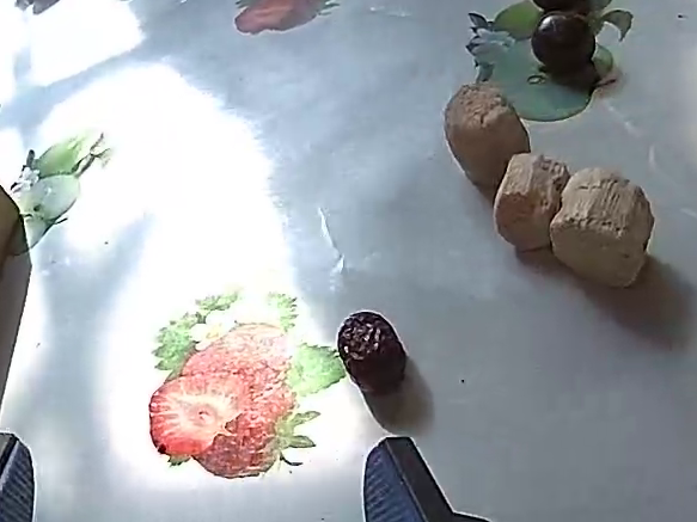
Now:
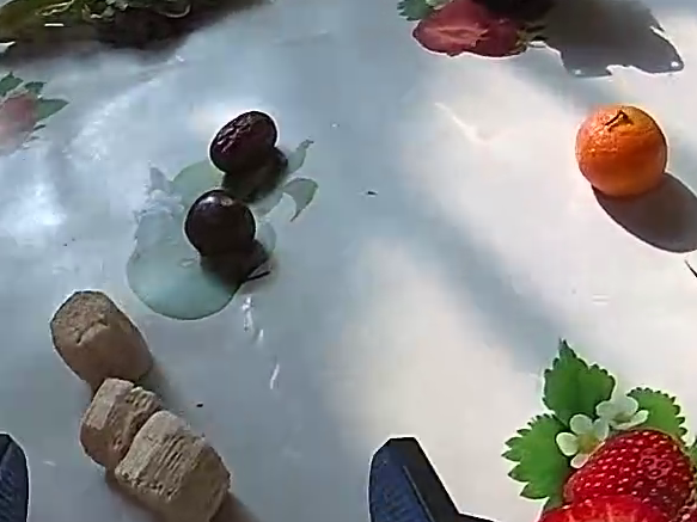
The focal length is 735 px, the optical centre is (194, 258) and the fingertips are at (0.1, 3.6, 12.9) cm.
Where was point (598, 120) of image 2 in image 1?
out of view
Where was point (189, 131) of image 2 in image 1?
out of view
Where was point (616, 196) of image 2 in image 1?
out of view
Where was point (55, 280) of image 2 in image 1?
[405, 106]
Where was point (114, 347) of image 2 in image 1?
[512, 129]
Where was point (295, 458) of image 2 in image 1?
[693, 214]
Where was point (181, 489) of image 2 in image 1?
[627, 225]
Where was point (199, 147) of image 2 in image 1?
out of view
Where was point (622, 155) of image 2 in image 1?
out of view
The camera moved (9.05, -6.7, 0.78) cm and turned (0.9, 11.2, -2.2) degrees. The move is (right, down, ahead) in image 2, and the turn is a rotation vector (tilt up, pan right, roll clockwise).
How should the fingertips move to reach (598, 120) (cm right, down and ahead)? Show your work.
Same point in image 1: out of view, so can't triangulate
Estimated depth ≈ 23.3 cm
Right of the camera ≈ 14.6 cm
Down from the camera ≈ -5.0 cm
Offset = (right, down, depth) - fingertips = (14.6, -5.0, 23.3) - (0.1, 3.6, 12.9) = (14.5, -8.6, 10.4) cm
If I closed now, would that point be between the fingertips? no
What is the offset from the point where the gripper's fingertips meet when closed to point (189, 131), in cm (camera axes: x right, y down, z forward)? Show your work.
Same point in image 1: out of view, so can't triangulate
Estimated depth ≈ 34.4 cm
Right of the camera = (x - centre x) × depth / focal length = (189 - 194) × 34.4 / 735 = -0.2 cm
Down from the camera = (y - centre y) × depth / focal length = (131 - 258) × 34.4 / 735 = -5.9 cm
Offset = (right, down, depth) - fingertips = (-0.2, -5.9, 34.4) - (0.1, 3.6, 12.9) = (-0.3, -9.5, 21.5) cm
If I closed now, would that point be between the fingertips? no
